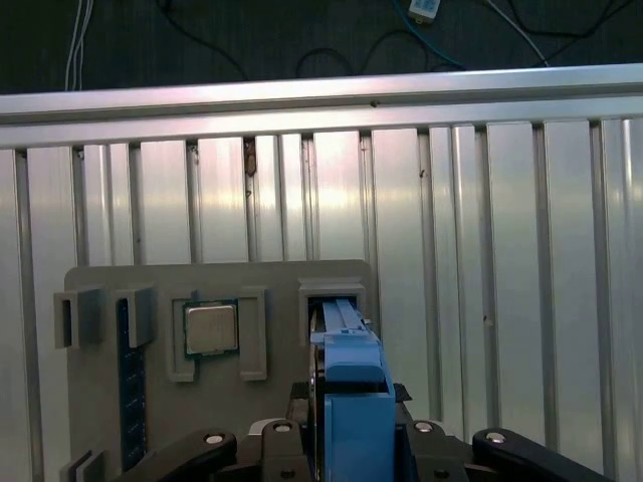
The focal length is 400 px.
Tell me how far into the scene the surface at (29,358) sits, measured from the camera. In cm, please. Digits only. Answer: 27.5
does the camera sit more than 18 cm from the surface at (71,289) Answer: yep
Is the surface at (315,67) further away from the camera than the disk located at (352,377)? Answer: yep
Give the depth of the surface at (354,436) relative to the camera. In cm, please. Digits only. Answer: 11.7
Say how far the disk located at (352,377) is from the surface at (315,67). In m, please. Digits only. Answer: 1.134
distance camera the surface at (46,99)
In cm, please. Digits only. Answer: 27.3
